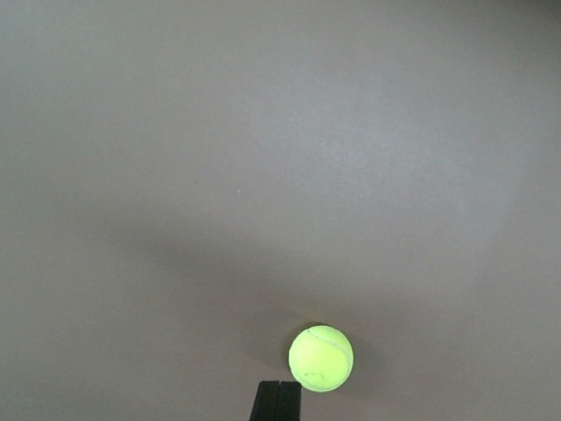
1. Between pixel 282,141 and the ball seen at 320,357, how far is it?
0.21 meters.
